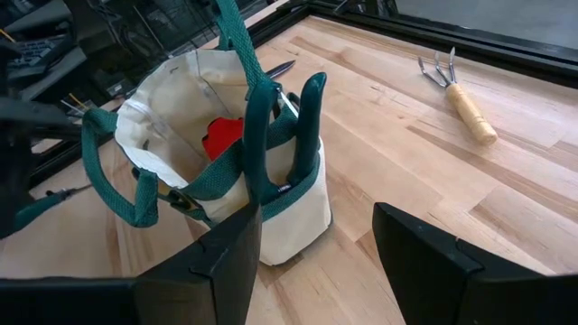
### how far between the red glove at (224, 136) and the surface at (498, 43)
34.4 centimeters

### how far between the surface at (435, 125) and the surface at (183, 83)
27.0 centimeters

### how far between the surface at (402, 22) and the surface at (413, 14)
208.2 centimeters

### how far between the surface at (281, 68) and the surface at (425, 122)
28.0 centimeters

